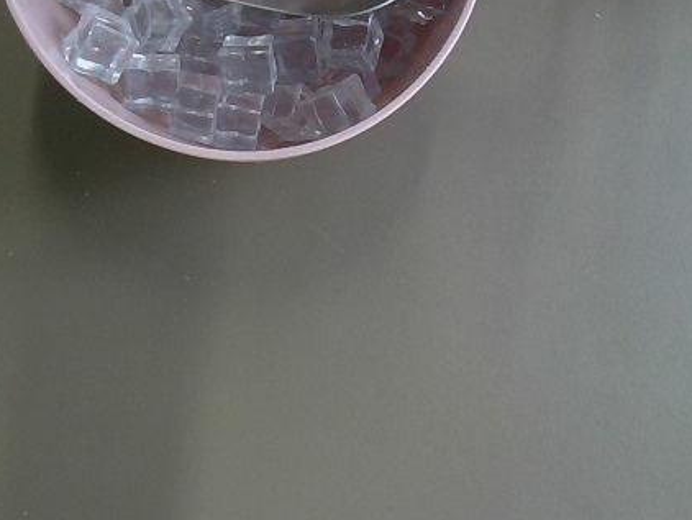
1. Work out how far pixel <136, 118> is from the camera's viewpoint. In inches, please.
approx. 13.1 in
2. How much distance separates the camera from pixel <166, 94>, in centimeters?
approx. 34.5 cm
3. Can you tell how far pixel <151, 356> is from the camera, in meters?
approx. 0.384 m
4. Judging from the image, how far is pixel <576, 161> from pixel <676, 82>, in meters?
approx. 0.070 m
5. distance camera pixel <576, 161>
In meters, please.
approx. 0.407 m
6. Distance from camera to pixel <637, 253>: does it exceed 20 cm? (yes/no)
yes
